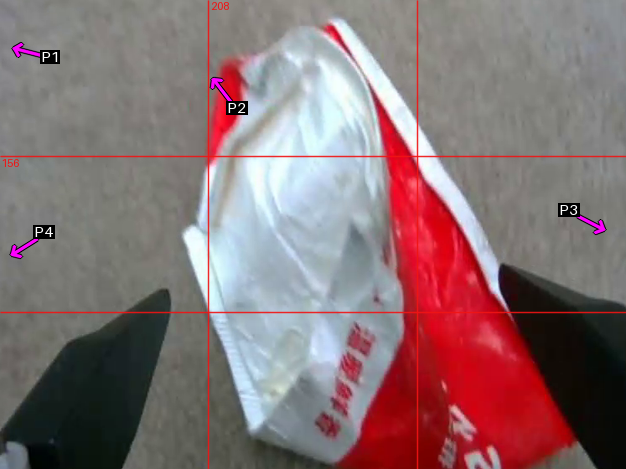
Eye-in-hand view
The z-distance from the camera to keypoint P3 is 17.5 centimetres.
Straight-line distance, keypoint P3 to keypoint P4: 24.1 centimetres.
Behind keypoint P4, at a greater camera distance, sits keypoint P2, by 3.2 centimetres.
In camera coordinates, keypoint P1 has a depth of 19.1 centimetres.
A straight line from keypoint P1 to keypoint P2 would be 9.5 centimetres long.
